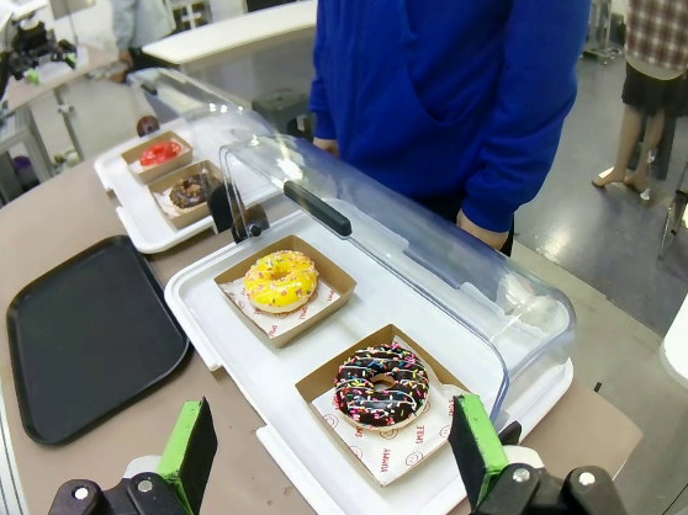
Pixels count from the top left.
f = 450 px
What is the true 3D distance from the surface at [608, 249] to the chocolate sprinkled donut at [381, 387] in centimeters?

180.1 cm

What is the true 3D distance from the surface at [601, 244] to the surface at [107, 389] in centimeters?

198.8 cm

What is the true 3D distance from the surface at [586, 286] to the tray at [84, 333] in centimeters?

175.3 cm

